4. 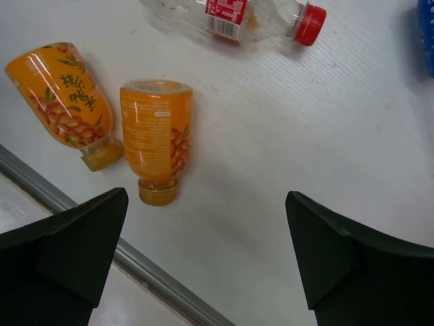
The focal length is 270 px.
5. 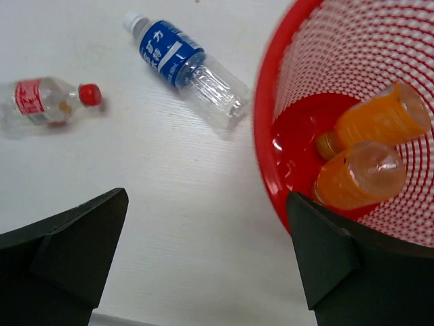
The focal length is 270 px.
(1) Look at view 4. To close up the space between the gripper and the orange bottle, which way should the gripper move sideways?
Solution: left
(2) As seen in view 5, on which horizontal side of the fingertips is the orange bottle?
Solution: right
